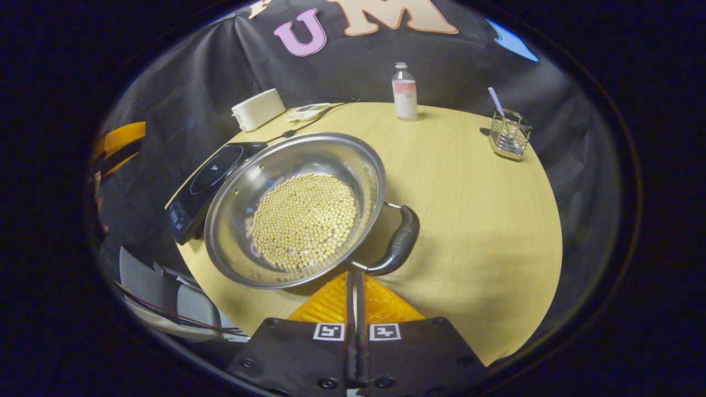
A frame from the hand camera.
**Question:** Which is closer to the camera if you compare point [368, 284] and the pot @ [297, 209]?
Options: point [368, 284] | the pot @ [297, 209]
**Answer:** point [368, 284]

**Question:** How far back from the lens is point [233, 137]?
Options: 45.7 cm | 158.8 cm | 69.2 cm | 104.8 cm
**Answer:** 69.2 cm

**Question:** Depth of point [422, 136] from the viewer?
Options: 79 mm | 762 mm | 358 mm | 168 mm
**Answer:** 358 mm

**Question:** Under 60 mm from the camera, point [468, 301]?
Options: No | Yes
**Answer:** No

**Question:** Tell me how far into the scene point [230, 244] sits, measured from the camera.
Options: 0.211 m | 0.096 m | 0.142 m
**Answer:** 0.211 m

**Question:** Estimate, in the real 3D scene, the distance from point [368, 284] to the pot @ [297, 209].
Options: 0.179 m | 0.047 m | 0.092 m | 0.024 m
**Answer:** 0.179 m

